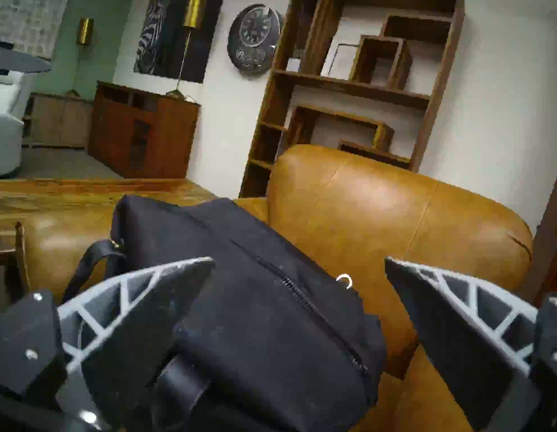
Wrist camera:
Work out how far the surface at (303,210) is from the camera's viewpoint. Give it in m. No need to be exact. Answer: 0.82 m
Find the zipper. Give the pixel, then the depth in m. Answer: (303,305), 0.29 m
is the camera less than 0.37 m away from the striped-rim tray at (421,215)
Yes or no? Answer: The camera can't see the striped-rim tray from here.
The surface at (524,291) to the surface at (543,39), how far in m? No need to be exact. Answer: 1.38 m
